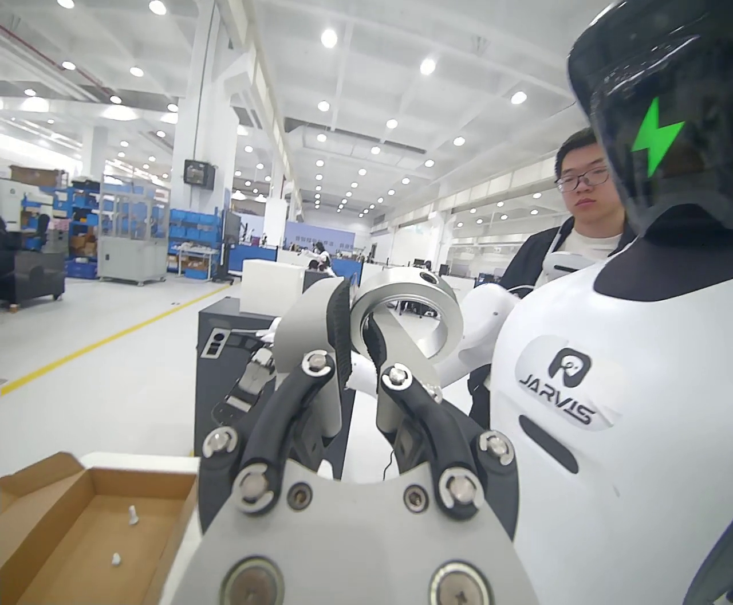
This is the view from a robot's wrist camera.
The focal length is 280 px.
Give an estimate of the distance between point [369, 157] and point [293, 101]. Give it in meters.
2.34

Less than 1.9 metres between the lens and point [221, 54]? Write 1 for yes and 0 for no.
0

Tell me if point [479, 263] is beyond 10 metres from the camera. Write 1 for yes and 0 for no.
0

